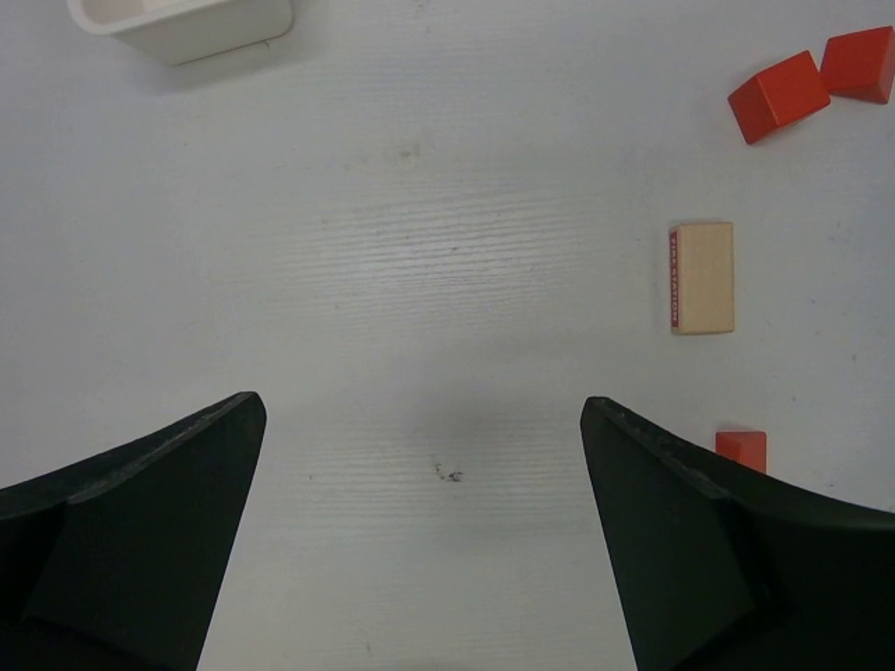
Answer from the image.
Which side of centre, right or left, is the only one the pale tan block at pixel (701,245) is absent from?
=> left
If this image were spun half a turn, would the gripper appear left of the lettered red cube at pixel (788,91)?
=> no
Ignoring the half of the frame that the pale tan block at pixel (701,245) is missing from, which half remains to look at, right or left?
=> right
